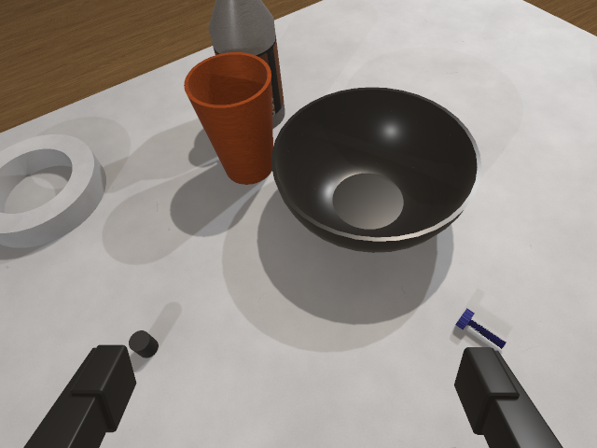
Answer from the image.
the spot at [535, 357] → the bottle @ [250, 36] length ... 32 centimetres
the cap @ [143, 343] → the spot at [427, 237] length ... 21 centimetres
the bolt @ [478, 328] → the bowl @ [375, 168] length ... 16 centimetres
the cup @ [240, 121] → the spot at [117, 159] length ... 17 centimetres
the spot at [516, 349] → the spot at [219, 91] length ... 30 centimetres
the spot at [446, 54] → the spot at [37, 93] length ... 156 centimetres
